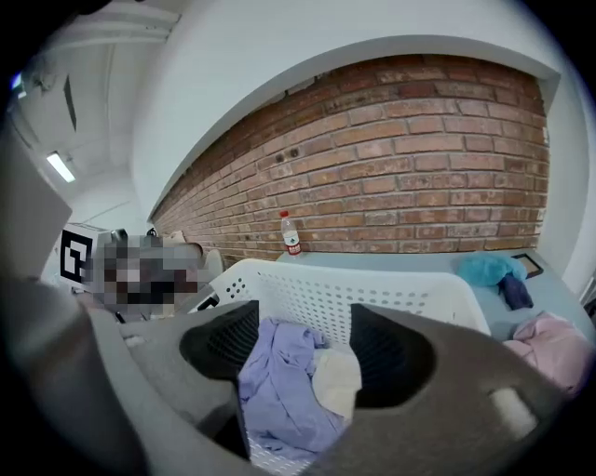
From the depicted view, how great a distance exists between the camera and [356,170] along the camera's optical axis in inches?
17.12

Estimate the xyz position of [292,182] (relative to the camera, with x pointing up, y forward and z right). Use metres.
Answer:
(0.214, 0.560, -0.034)

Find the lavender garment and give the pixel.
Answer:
(279, 372)

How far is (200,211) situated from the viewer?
101.9cm

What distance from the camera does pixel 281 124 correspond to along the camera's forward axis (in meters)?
0.47

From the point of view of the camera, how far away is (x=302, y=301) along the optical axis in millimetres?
241

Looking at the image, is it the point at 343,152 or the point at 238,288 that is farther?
the point at 343,152

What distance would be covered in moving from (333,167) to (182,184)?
1.33 meters

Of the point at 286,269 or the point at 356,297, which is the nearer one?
the point at 356,297

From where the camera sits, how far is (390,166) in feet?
1.25

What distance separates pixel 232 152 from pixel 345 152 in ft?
1.84

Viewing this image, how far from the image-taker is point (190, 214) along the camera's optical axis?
1.15m

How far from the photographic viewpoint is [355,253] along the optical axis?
0.57 m

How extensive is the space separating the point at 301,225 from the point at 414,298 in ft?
1.73

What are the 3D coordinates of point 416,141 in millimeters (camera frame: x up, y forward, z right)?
(281, 308, 349)

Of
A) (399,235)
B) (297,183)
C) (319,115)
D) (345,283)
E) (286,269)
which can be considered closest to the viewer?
(345,283)

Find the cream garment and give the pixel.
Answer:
(338, 376)

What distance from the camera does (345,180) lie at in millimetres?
469

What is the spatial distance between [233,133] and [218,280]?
70.2 cm
